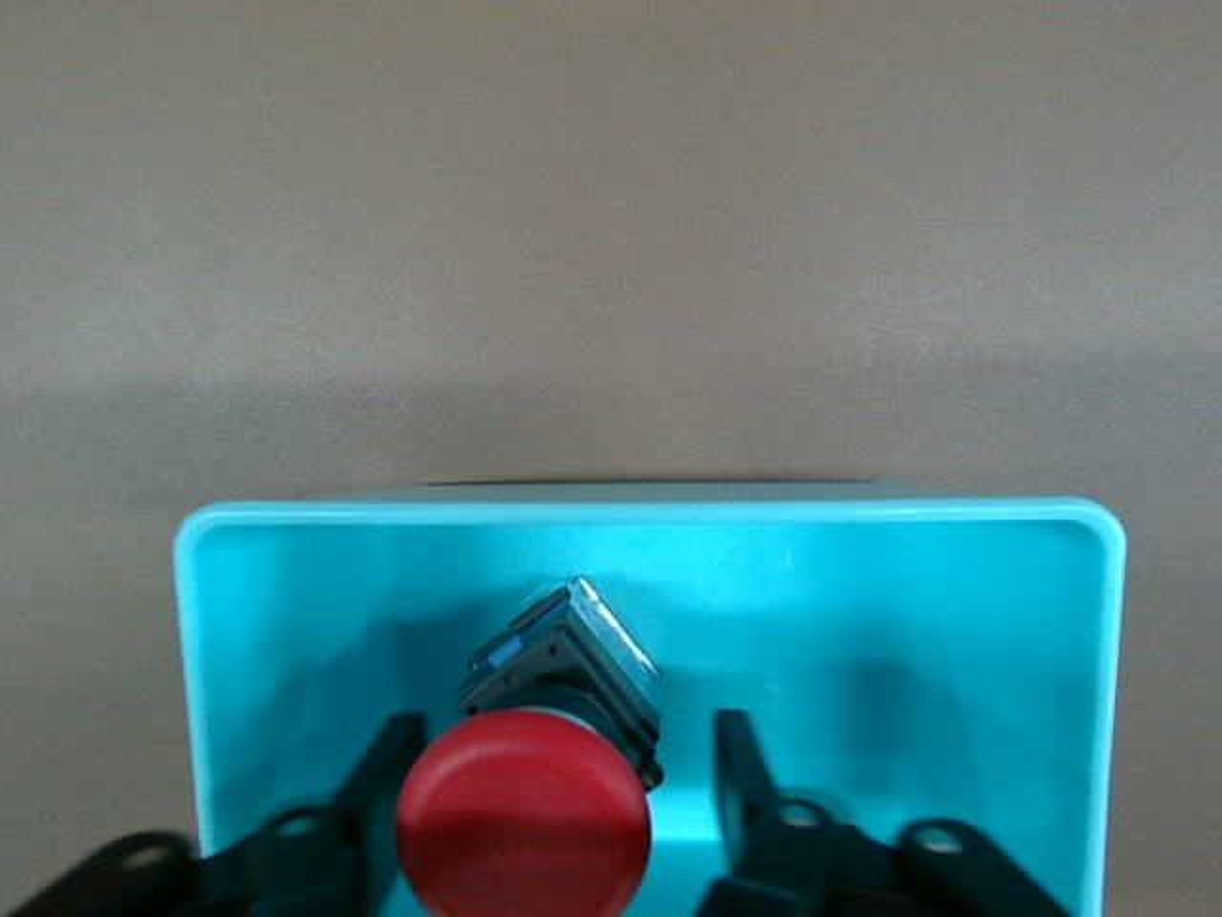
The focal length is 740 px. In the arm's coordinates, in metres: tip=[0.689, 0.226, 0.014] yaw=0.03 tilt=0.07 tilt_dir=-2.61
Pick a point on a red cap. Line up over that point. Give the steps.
Red cap: at (524, 822)
Where the gripper would land: (583, 695)
Error right in the picture ≈ 0.002 m
Error up in the picture ≈ 0.018 m (as if seen from straight overhead; perspective puts the point's pixel below the landing spot)
Picture right, in the arm's axes = (cos(yaw), sin(yaw)) = (cos(0.03), sin(0.03)) = (1.000, 0.030)
Picture up, in the arm's axes = (-sin(yaw), cos(yaw)) = (-0.030, 1.000)
Move = error right × picture right + error up × picture up = 0.002 × (1.000, 0.030) + 0.018 × (-0.030, 1.000) = (0.001, 0.018) m
Goal = tip + move = (0.689, 0.226) + (0.001, 0.018) = (0.690, 0.244) m
Length of the move = √(0.001² + 0.018²) = 0.018 m
Lined up to begin with (within 0.02 m)? 0.018 < 0.02, so yes
